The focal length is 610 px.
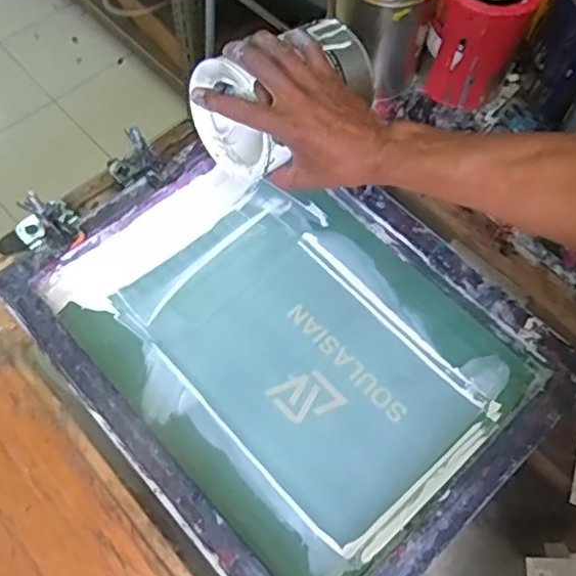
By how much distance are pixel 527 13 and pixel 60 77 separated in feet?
4.852

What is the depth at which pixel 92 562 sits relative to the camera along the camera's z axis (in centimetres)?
52.6

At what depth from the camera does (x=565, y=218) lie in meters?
0.415

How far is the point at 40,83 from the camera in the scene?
1.738 m

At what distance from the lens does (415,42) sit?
0.705 metres

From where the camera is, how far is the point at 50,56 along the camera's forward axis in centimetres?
175.6

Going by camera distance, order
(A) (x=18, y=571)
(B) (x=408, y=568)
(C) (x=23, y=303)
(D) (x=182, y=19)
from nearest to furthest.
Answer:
(B) (x=408, y=568), (A) (x=18, y=571), (C) (x=23, y=303), (D) (x=182, y=19)

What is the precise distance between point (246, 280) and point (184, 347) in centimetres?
9.0

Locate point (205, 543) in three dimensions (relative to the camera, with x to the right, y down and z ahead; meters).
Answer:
(-0.065, 0.202, 0.485)

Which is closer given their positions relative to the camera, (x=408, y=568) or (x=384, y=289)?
(x=408, y=568)

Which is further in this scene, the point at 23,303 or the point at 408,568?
the point at 23,303

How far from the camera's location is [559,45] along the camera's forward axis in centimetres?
66.2

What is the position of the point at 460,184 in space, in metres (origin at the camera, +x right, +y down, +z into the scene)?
(0.133, -0.079, 0.459)

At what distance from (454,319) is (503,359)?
5.8cm

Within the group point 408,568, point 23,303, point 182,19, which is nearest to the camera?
point 408,568

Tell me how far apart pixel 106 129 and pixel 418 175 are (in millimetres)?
1390

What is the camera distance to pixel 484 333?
0.570m

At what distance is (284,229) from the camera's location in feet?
2.110

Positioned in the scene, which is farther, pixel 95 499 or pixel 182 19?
pixel 182 19

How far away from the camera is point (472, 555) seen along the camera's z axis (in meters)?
1.164

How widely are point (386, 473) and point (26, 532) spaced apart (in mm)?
316

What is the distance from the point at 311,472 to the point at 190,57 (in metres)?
1.115

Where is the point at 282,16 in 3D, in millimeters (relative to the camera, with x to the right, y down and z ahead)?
(-8, -456, 1015)
